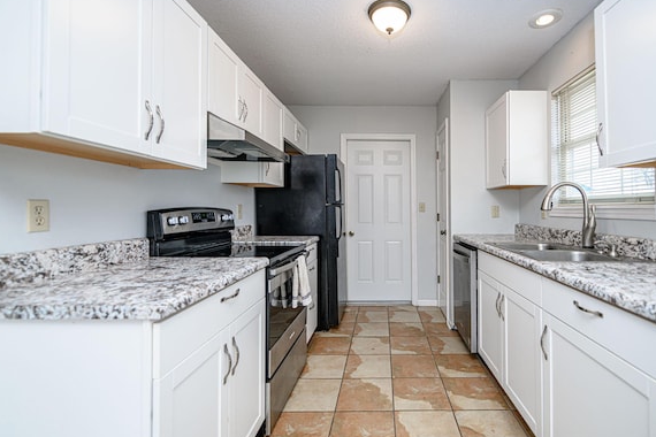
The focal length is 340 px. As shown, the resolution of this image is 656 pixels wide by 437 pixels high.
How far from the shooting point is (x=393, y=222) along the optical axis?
4.13 meters

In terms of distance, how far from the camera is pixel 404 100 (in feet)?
12.7

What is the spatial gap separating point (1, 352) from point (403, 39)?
270 cm

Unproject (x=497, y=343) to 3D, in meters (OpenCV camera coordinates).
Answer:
(1.04, 0.77, 2.03)

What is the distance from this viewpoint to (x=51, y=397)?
0.86 meters

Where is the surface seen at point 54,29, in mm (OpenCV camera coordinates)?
(-731, -506, 959)

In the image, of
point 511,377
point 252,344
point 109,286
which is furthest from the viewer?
point 511,377

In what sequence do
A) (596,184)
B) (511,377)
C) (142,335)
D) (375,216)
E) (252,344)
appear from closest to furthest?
(142,335) < (252,344) < (511,377) < (596,184) < (375,216)

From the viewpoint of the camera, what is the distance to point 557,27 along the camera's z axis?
233 cm

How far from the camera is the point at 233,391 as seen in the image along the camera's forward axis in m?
1.31

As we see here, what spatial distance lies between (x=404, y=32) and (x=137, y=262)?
223 centimetres

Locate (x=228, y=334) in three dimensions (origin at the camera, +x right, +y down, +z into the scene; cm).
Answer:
(-37, 44, 128)

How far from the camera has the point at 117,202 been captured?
63.9 inches

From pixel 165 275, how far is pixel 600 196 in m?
2.52

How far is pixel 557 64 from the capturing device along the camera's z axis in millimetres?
2552

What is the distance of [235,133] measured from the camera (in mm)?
1866

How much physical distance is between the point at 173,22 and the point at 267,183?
4.82ft

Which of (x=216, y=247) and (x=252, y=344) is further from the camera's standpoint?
(x=216, y=247)

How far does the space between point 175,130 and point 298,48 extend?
5.11 feet

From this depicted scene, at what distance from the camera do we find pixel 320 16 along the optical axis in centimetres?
224

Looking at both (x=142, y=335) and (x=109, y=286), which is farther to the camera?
(x=109, y=286)

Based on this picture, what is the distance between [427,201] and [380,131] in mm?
1011
